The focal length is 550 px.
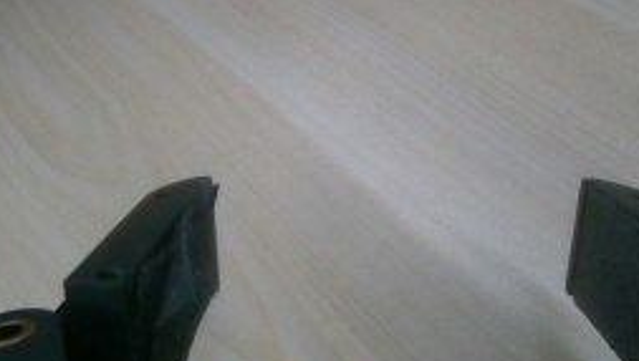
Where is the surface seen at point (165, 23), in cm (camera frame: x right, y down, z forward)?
(-5.2, -5.4, 18.9)

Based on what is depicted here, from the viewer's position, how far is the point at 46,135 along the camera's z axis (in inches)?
7.07

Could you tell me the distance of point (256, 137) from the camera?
0.160m

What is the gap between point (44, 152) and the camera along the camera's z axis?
17.6cm

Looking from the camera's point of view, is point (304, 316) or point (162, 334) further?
point (304, 316)

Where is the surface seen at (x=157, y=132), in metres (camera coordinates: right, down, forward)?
(-0.049, -0.015, 0.169)

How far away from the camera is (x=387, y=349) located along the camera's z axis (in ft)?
0.416

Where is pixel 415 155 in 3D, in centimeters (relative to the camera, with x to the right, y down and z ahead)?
(2.6, -0.7, 14.6)

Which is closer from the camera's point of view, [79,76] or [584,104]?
[584,104]

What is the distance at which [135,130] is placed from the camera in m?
0.172

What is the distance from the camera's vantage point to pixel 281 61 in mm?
170

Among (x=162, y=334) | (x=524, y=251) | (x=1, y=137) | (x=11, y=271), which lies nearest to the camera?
(x=162, y=334)

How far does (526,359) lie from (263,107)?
0.098 meters

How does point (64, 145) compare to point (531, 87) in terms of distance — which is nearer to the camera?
point (531, 87)

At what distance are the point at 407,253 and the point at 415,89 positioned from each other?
48mm

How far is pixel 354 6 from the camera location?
173 millimetres

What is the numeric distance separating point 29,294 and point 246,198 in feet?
0.216

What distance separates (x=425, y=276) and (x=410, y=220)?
0.58 inches

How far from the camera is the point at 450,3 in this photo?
0.165 meters

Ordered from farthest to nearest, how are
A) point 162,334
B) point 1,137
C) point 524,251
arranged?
point 1,137, point 524,251, point 162,334

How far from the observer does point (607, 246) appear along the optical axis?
0.276 feet

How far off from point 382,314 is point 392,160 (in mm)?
41

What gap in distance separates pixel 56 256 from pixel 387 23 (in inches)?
4.65
